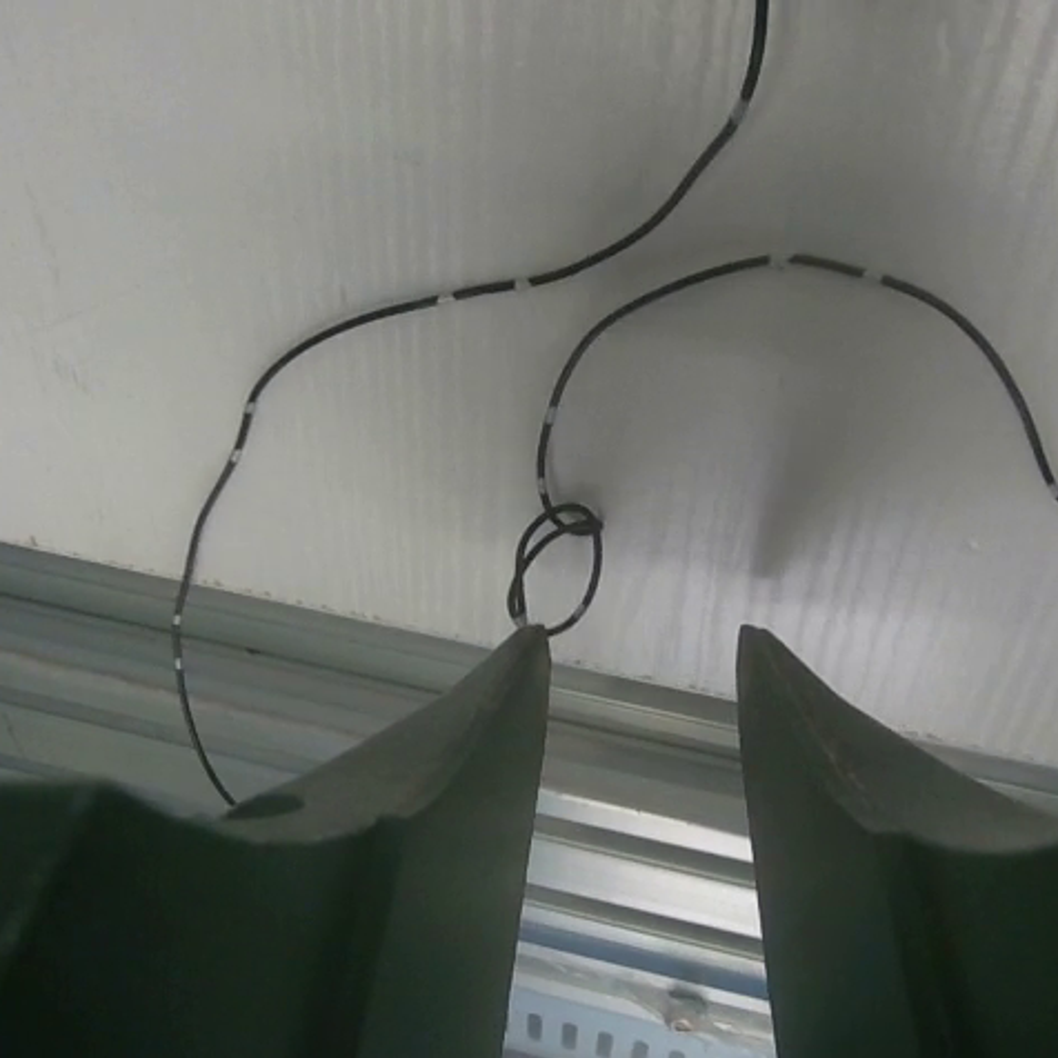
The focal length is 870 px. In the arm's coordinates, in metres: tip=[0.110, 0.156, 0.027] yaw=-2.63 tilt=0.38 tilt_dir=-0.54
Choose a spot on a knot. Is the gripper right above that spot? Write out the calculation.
Knot: pixel (570, 521)
Spot straight below the gripper: (674, 545)
Offset right in the picture ≈ -0.021 m
Offset up in the picture ≈ 0.005 m
Picture right, in the arm's axes = (cos(yaw), sin(yaw)) = (cos(-2.63), sin(-2.63)) = (-0.872, -0.490)
Picture up, in the arm's axes = (-sin(yaw), cos(yaw)) = (0.490, -0.872)
Move = offset right × picture right + offset up × picture up = -0.021 × (-0.872, -0.490) + 0.005 × (0.490, -0.872) = (0.021, 0.006) m
Target = tip + move = (0.110, 0.156) + (0.021, 0.006) = (0.131, 0.162) m
Distance to move = √(0.021² + 0.006²) = 0.022 m
Lined up (within 0.02 m)? 0.022 ≥ 0.02, so no
